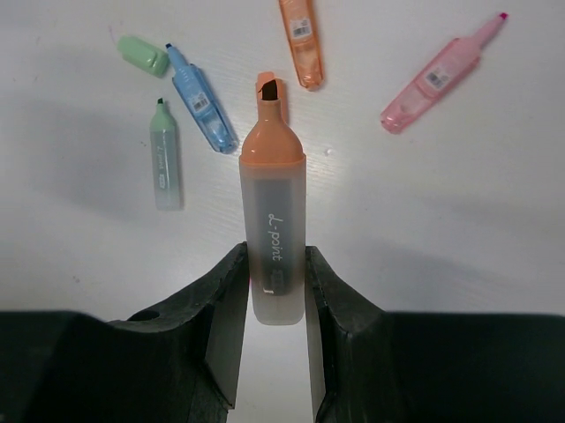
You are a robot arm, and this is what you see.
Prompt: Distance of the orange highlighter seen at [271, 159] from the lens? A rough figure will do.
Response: ~11 centimetres.

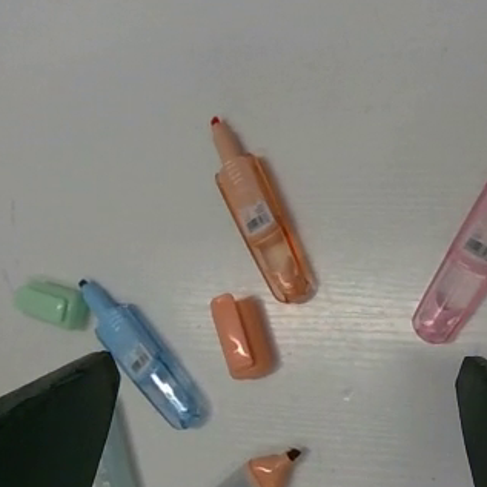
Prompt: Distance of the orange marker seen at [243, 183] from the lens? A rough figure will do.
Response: ~32 centimetres.

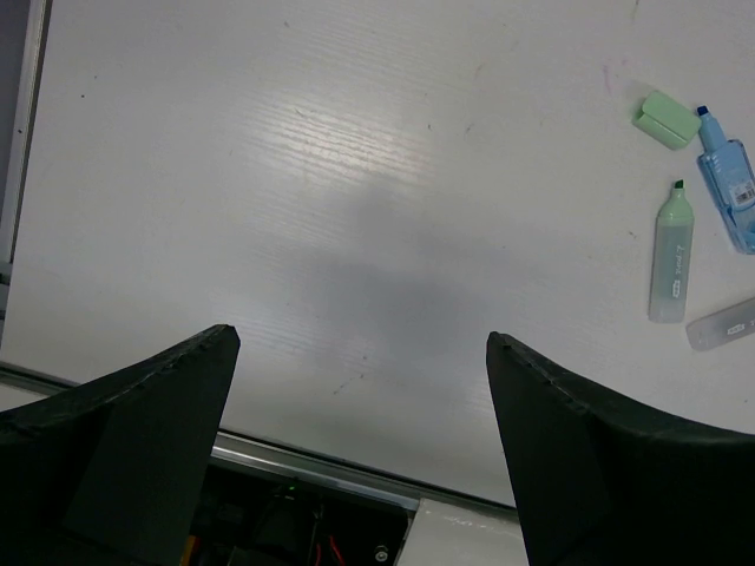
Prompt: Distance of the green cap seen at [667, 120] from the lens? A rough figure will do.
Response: ~31 centimetres.

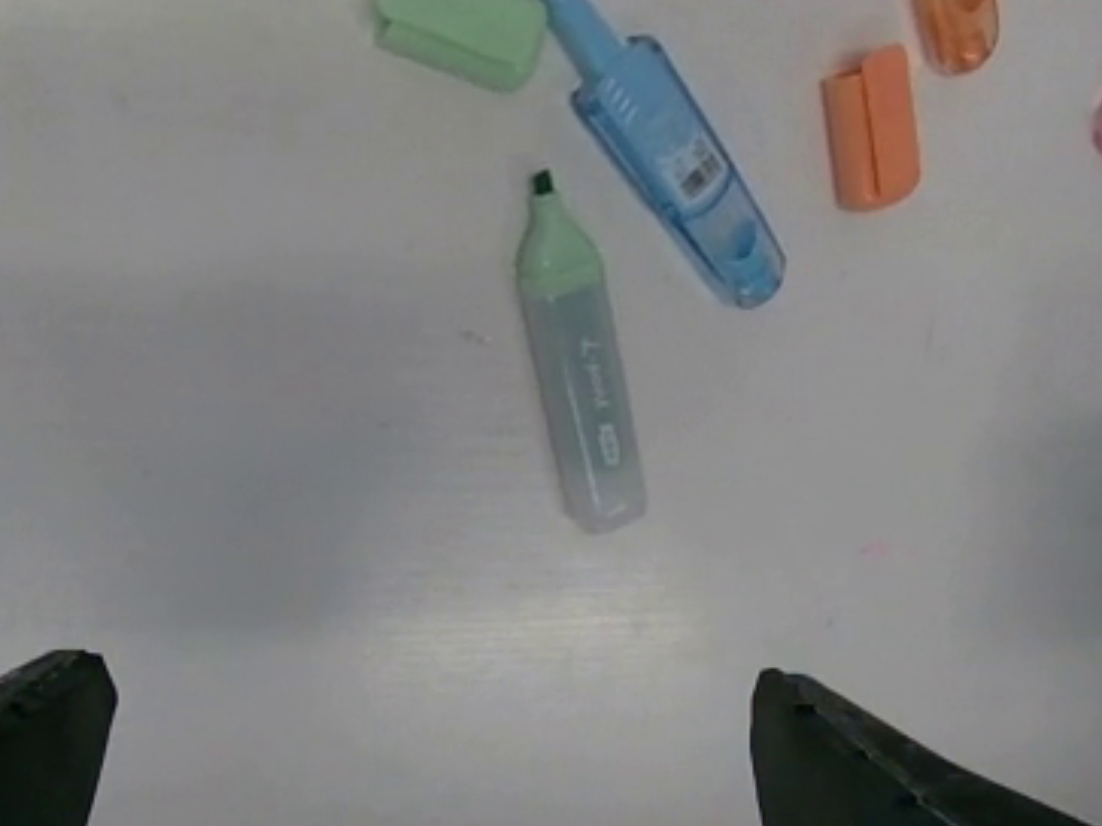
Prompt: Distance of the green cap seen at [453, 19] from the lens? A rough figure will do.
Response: ~28 centimetres.

